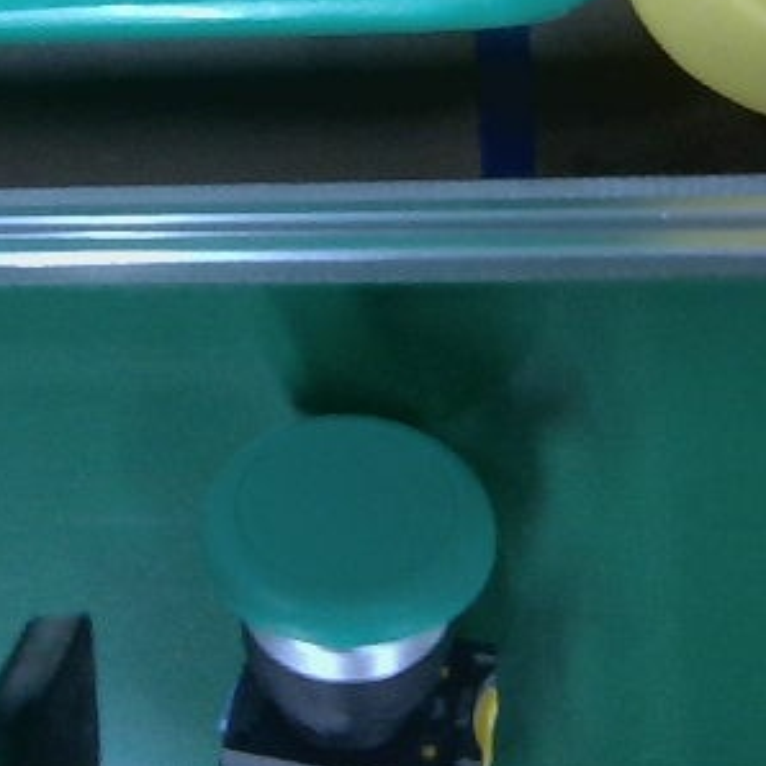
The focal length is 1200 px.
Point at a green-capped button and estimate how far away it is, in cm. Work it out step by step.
Location: (348, 533)
Edges: (206, 532), (494, 532)
Span in pixels = 494 - 206 = 288 px
Actual span ≈ 3.9 cm
Distance from the camera = focal length × actual span / span in pixels = 1200 × 3.9 / 288 = 16.2 cm
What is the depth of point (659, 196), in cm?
17.0
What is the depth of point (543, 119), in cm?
21.9
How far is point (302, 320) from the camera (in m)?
0.168
